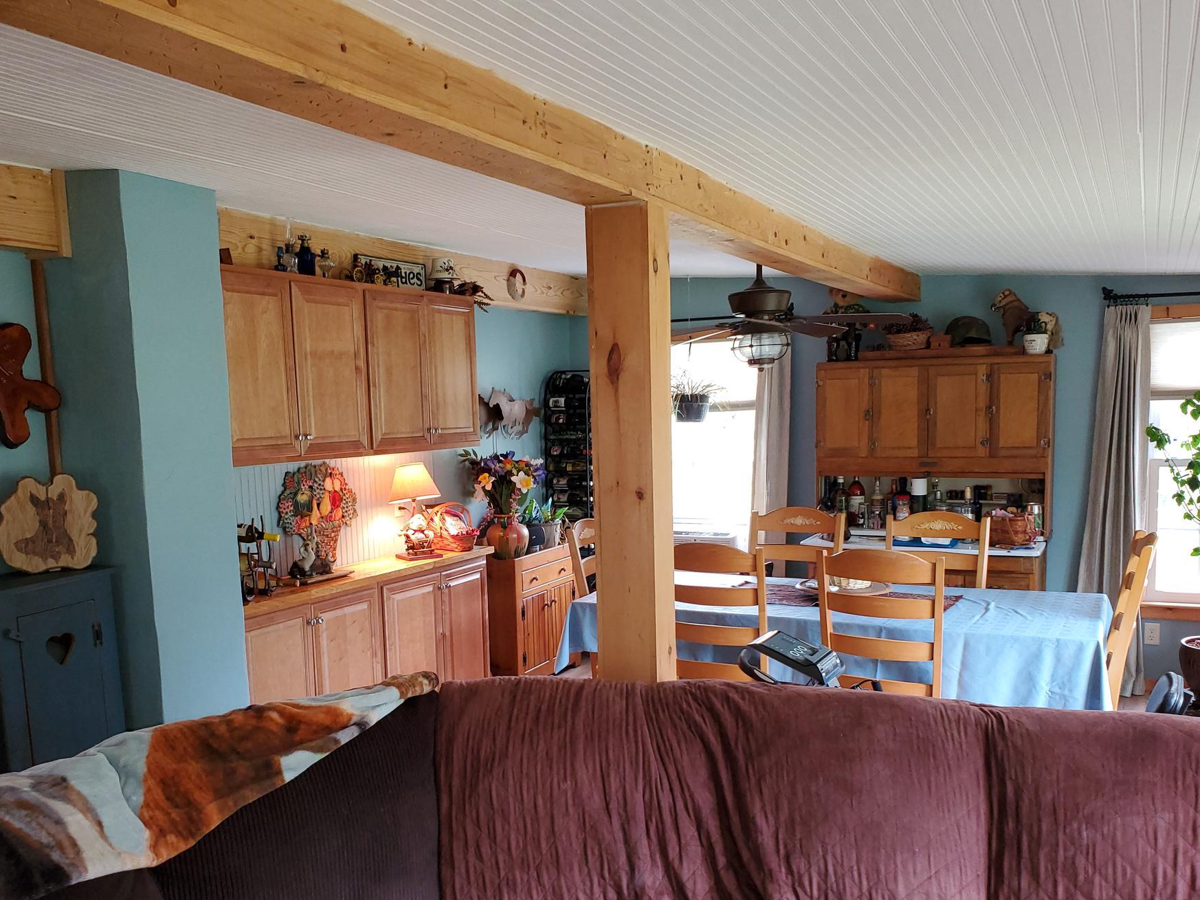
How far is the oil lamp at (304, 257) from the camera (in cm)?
450.6
